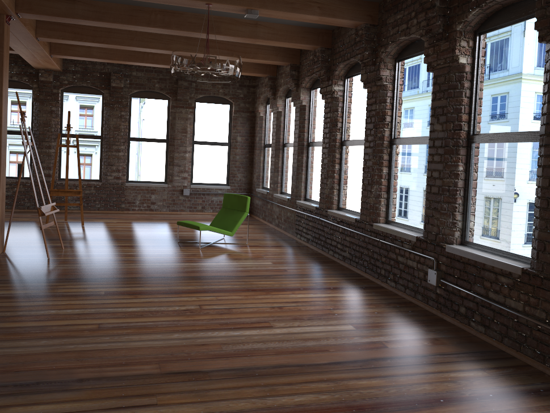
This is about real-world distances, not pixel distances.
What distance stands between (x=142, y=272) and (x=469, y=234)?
144 inches

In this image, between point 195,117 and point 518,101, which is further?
point 195,117

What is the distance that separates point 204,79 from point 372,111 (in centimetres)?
212

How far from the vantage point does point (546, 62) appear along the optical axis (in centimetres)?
373

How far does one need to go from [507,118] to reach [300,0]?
278cm

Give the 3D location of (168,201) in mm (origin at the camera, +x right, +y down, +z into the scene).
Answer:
(-2498, -109, 11816)

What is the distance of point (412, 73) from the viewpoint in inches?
226

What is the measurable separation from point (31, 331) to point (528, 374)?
368 centimetres

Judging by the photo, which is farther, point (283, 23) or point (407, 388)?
point (283, 23)

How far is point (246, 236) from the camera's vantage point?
905cm

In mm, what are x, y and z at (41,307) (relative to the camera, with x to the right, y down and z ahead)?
(-2088, 897, 4532)

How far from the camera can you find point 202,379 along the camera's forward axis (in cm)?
327

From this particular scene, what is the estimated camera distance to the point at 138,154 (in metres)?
11.7

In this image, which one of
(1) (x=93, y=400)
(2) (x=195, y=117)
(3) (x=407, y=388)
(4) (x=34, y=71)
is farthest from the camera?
(2) (x=195, y=117)

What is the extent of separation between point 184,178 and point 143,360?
8617mm

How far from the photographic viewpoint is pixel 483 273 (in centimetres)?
431

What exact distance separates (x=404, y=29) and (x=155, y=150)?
759cm

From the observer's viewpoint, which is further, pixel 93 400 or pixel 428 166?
pixel 428 166

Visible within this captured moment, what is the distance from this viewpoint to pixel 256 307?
15.9 feet

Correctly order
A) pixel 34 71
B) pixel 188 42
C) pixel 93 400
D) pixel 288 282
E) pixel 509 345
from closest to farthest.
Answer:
pixel 93 400, pixel 509 345, pixel 288 282, pixel 188 42, pixel 34 71

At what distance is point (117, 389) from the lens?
3067mm

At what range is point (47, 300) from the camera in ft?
15.5

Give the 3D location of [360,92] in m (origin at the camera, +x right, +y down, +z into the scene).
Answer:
(1.21, -1.60, 7.02)
